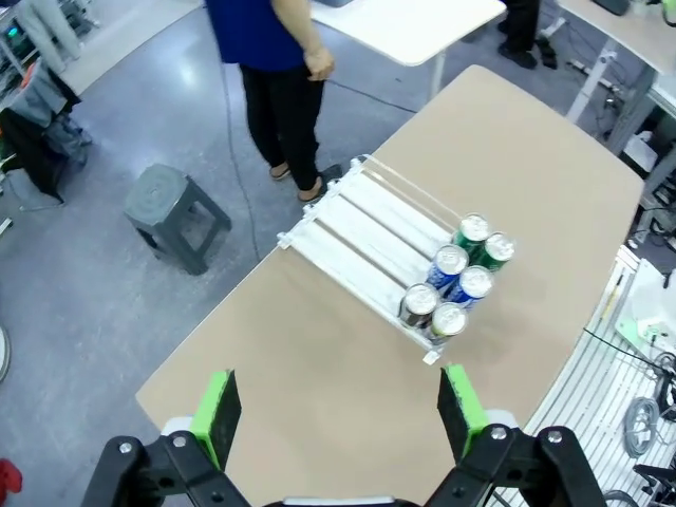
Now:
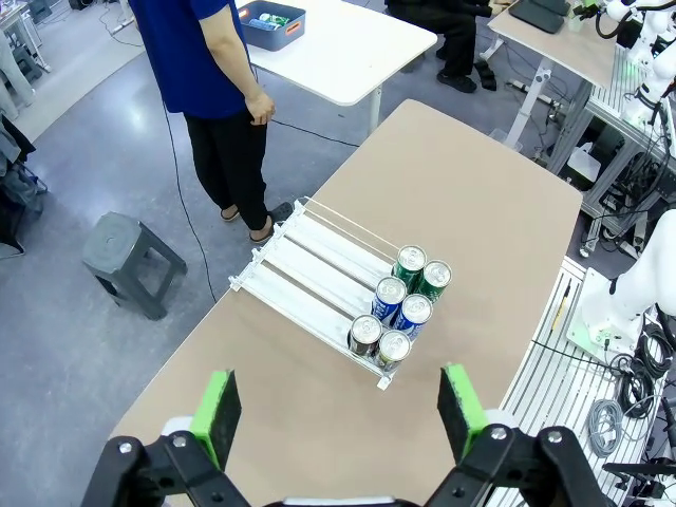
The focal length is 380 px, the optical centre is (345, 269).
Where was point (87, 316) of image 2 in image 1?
[126, 267]
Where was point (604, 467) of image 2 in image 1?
[635, 468]
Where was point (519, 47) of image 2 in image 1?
[582, 26]
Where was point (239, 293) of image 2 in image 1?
[287, 251]
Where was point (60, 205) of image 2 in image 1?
[105, 156]
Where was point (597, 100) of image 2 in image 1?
[659, 89]
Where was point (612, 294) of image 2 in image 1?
[665, 288]
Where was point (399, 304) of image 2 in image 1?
[457, 275]
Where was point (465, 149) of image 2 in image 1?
[529, 122]
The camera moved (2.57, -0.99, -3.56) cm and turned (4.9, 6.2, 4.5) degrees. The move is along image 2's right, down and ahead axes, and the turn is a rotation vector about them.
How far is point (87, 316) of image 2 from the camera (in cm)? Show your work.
Match in image 1: (126, 267)
Lens distortion: too large to triangulate
Depth by eye ≈ 167.3 cm
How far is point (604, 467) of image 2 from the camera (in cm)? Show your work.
Match in image 1: (635, 468)
Lens distortion: too large to triangulate
Depth by eye ≈ 68.8 cm
